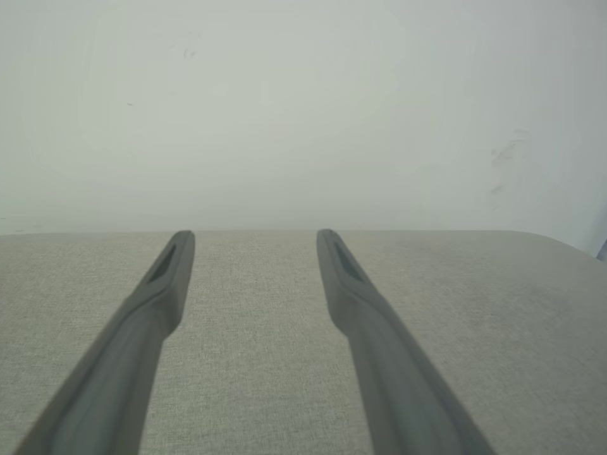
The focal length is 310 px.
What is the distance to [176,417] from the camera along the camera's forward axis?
0.204 metres

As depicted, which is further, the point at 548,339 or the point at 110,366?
the point at 548,339

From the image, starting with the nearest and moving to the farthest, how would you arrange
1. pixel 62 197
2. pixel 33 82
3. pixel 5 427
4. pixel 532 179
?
pixel 5 427 < pixel 33 82 < pixel 62 197 < pixel 532 179

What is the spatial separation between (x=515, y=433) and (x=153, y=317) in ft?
0.944

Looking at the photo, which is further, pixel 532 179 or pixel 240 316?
pixel 532 179

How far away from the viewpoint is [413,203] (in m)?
0.768

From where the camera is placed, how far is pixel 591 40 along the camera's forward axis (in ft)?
2.291

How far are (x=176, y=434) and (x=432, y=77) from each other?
713 millimetres

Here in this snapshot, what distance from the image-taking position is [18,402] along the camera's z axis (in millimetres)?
188

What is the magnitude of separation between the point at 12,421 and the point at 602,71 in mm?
1169

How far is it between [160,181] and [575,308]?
2.178 feet

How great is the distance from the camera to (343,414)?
22.9 centimetres

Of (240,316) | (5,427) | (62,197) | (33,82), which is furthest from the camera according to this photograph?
(62,197)

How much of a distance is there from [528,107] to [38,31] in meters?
0.986

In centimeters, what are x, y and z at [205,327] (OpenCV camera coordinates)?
(-9.0, 9.2, 27.6)

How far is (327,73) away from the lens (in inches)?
22.76

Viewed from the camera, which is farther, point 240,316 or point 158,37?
point 158,37

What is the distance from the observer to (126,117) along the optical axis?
0.513 metres

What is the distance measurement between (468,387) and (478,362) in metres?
0.035

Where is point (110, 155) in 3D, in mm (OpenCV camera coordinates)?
(-361, -135, 533)

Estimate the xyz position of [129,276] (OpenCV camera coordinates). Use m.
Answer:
(-0.195, 0.055, 0.326)

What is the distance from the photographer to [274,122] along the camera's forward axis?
59.0cm

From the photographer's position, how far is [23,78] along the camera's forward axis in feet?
1.444
